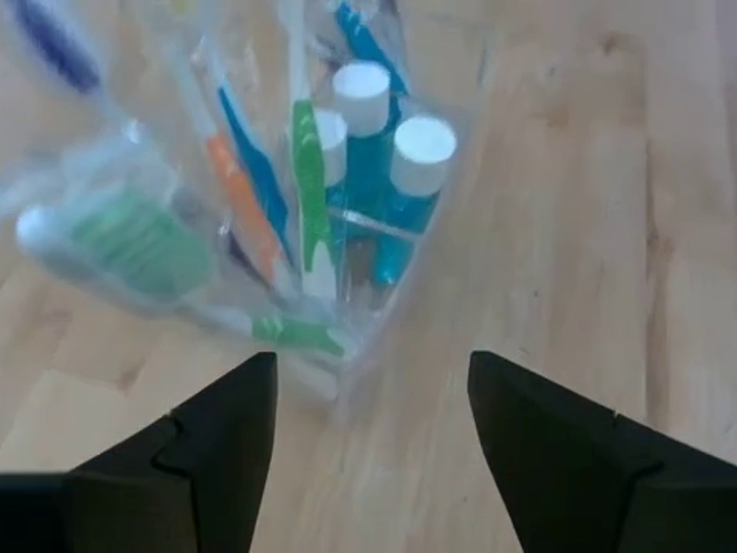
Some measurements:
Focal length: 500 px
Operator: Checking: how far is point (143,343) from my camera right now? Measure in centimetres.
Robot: 24.1
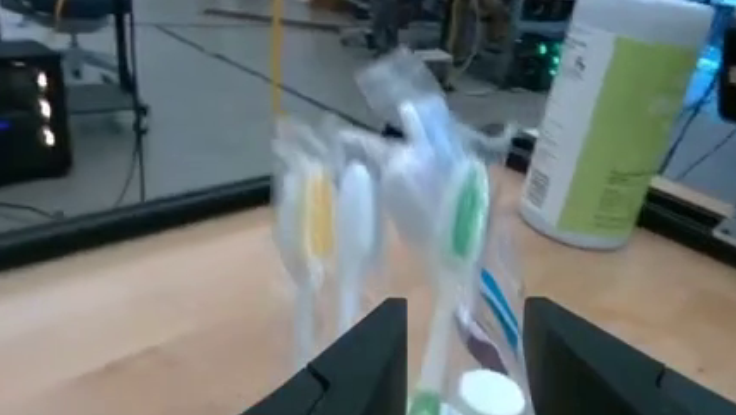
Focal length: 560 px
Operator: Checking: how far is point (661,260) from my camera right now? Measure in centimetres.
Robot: 47.9
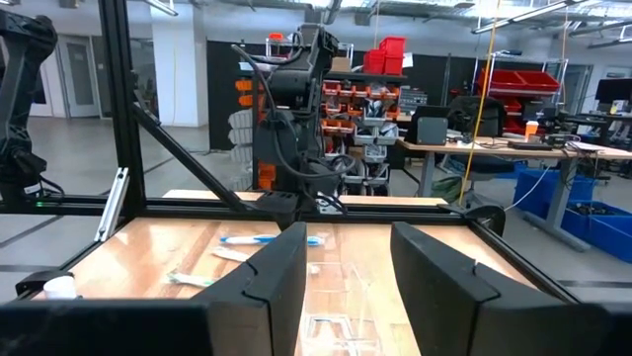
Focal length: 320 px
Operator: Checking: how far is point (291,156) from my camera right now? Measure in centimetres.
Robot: 45.9
